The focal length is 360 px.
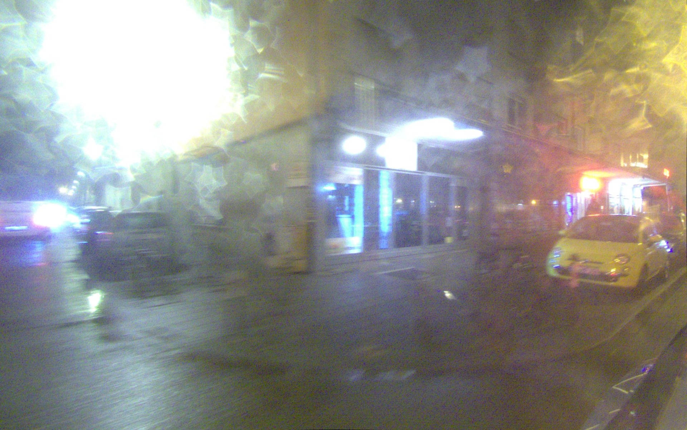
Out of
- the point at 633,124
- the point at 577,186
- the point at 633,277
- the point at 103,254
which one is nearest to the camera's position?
the point at 633,277

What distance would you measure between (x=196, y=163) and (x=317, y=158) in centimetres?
789

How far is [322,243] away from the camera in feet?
27.4

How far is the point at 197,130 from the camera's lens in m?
14.0

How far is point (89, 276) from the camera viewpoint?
8.18 metres

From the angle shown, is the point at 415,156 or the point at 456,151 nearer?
the point at 415,156

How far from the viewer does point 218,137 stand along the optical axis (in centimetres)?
1230

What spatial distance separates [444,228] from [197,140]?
10223 millimetres

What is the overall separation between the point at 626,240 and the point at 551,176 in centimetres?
1213

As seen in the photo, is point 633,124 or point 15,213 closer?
point 15,213

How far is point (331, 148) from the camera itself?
8559 mm

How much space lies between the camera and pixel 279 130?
9375 millimetres

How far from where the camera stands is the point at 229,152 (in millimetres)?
11792

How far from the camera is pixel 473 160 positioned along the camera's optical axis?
41.7 ft

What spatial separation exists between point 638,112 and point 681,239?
23388mm

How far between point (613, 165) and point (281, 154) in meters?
18.0

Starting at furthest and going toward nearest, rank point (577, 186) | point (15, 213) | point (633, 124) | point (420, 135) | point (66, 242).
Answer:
point (633, 124), point (577, 186), point (66, 242), point (15, 213), point (420, 135)

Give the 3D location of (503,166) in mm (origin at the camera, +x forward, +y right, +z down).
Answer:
(14193, 6577, -1700)

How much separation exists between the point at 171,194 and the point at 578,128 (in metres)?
23.1

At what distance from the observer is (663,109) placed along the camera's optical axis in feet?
187

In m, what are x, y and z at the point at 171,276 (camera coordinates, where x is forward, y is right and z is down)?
(7.70, -3.62, 1.36)

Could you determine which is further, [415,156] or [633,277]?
[415,156]

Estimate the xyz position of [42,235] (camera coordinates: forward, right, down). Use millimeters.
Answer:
(14808, -12357, 1001)
